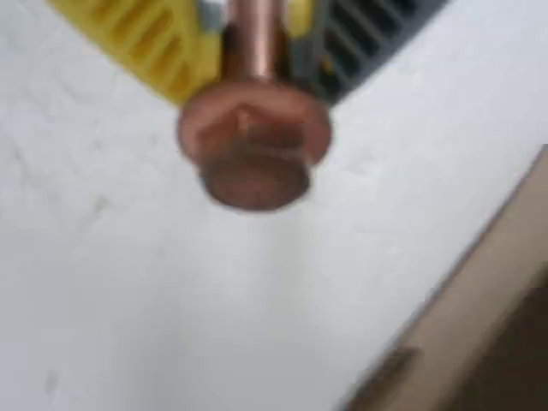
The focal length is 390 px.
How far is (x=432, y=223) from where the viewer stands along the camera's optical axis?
6.10 inches

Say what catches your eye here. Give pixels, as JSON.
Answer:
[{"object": "copper bolt", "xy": [254, 145]}]

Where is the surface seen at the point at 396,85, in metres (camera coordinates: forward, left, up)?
(0.144, -0.049, 0.042)

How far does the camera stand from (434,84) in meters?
0.141

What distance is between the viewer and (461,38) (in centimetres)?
13.5

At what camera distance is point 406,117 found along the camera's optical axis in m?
0.146

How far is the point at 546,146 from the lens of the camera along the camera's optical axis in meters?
0.138

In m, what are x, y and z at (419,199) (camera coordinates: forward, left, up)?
(0.154, -0.061, 0.001)

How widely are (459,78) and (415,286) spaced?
0.272 feet

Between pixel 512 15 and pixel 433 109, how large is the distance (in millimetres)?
38

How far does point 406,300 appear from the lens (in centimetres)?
16.5

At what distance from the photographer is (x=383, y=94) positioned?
14.5 cm

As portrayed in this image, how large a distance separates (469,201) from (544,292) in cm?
4.5

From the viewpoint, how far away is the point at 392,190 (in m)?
0.155
